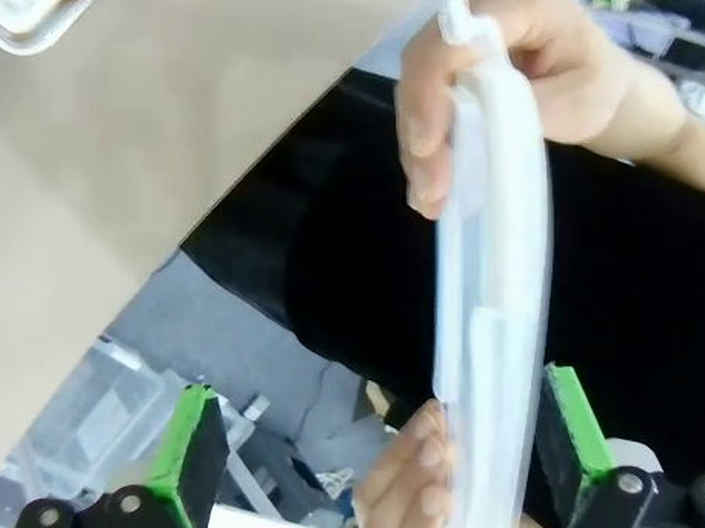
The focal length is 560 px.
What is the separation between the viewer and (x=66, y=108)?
40.7cm

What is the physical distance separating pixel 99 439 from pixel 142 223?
4.349 ft

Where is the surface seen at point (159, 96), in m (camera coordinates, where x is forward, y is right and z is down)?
(0.455, -0.169, -0.146)

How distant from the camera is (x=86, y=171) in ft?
1.453

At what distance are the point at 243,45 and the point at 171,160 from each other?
0.410 ft

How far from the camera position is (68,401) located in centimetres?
151.9

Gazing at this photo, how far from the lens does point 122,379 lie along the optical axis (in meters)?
1.578

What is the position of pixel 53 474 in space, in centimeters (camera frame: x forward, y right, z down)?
(149.4, -93.8, 65.7)

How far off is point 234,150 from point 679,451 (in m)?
0.466

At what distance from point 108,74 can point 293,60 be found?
0.184 metres

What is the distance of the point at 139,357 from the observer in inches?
61.08

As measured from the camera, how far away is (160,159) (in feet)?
1.586

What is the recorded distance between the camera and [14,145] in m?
0.391

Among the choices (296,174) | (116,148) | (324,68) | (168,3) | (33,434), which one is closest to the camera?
(168,3)

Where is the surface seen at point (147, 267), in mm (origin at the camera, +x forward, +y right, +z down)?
(520, -199, 3)

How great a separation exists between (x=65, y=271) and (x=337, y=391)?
6.302ft

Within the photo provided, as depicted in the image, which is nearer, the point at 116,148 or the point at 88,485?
the point at 116,148

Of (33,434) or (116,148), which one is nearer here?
(116,148)

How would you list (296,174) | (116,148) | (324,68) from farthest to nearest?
(296,174), (324,68), (116,148)

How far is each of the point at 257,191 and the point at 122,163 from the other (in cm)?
23.1

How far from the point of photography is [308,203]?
0.635 metres

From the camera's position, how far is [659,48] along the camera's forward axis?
2.591 meters

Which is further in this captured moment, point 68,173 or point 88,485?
point 88,485
